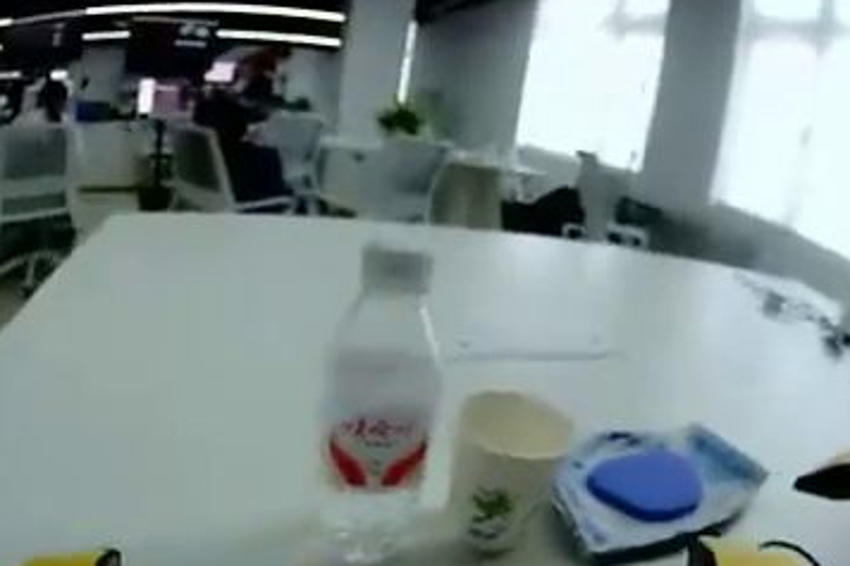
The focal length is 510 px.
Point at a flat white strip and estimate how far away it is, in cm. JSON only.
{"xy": [531, 342], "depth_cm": 58.7}
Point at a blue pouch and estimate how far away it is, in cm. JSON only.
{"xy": [650, 483], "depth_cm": 34.4}
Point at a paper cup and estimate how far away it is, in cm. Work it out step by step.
Pixel: (507, 471)
Opposite edges: (454, 467), (549, 480)
Size in the image = sqrt((549 - 454)^2 + (480 - 467)^2) = 96 px
Real size ≈ 5.2 cm
Distance = focal length * real size / size in the image = 510 * 5.2 / 96 = 27.6 cm
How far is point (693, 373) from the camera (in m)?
0.577
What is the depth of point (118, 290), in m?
0.563
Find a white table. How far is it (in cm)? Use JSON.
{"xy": [149, 311], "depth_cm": 52.3}
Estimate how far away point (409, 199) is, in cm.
249.7
